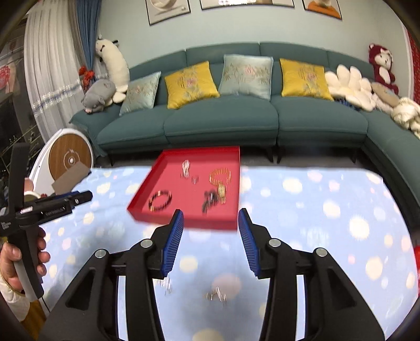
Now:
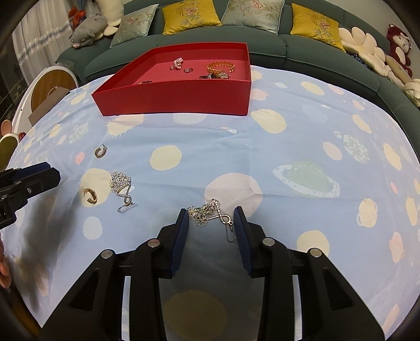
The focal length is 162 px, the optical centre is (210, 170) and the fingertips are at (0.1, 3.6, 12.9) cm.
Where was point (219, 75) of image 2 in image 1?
[219, 190]
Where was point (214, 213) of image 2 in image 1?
[217, 294]
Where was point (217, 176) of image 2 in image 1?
[218, 275]
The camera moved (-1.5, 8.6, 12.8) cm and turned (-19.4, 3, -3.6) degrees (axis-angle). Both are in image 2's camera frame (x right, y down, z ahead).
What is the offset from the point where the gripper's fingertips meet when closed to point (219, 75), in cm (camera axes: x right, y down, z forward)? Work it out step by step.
Same point in image 1: (219, 190)
Lens distortion: too large to triangulate
Estimated depth ≈ 24.5 cm
Right of the camera ≈ 1.7 cm
Down from the camera ≈ -16.4 cm
From the fingertips = (right, down, depth) - fingertips = (1.7, -16.4, 24.5) - (0.1, 3.6, 12.9) = (1.6, -20.0, 11.6) cm
Would closing now pinch that exact spot? no
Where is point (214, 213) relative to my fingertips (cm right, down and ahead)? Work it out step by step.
Same point in image 1: (217, 294)
Lens distortion: too large to triangulate
Estimated depth ≈ 12.6 cm
Right of the camera = (x - centre x) · depth / focal length = (214 - 210) · 12.6 / 162 = 0.3 cm
Down from the camera = (y - centre y) · depth / focal length = (213 - 170) · 12.6 / 162 = 3.3 cm
From the fingertips = (right, down, depth) - fingertips = (0.3, 3.3, 12.6) - (0.1, 3.6, 12.9) = (0.2, -0.3, -0.3) cm
Would closing now pinch that exact spot? yes
